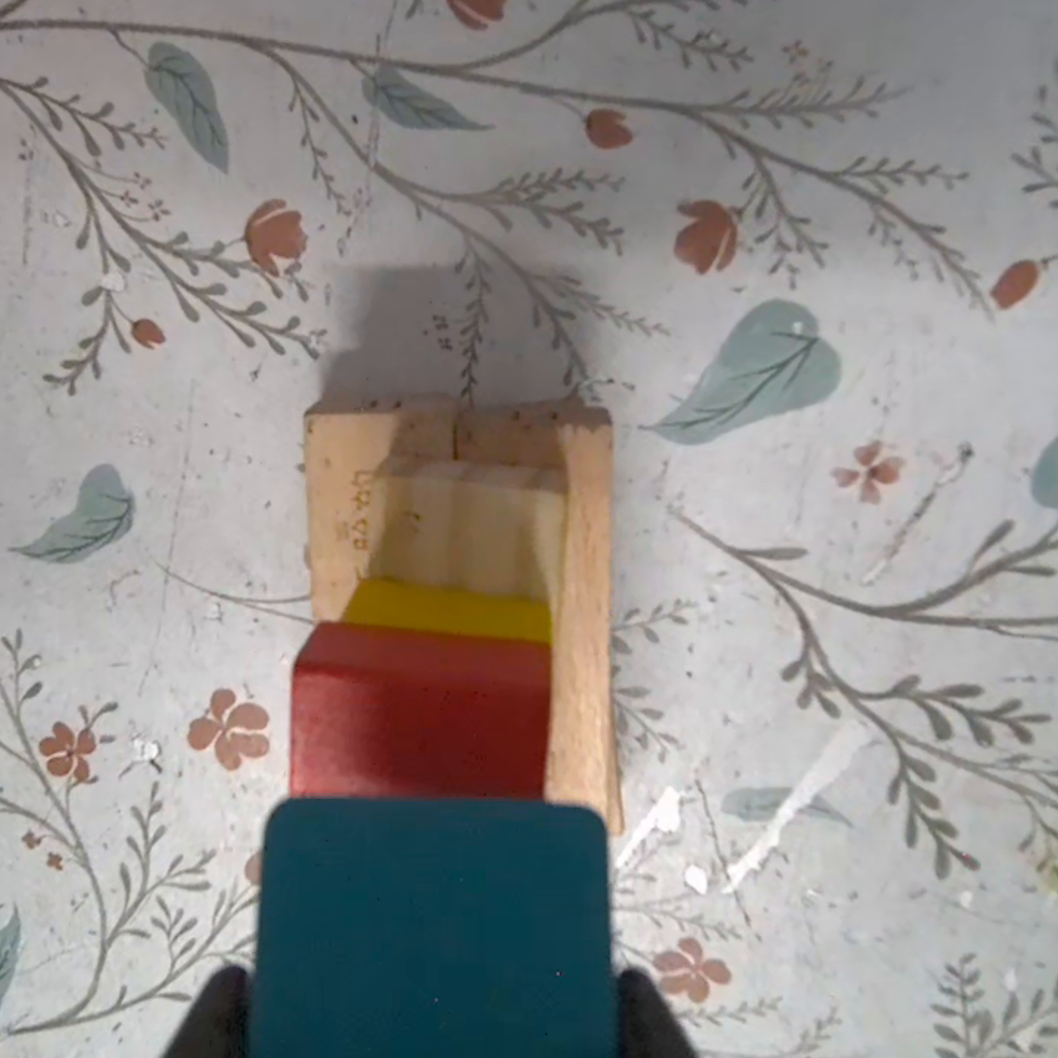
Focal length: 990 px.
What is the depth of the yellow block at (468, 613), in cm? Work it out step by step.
Physical size ≈ 2.8 cm
Edges: (349, 599), (551, 624)
Size in the image = √((551 - 349)² + (624 - 599)²) = 204 px
Distance from the camera = focal length × physical size / size in the image = 990 × 2.8 / 204 = 13.6 cm
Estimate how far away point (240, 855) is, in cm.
21.0
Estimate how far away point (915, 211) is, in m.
0.170
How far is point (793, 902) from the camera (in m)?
0.198
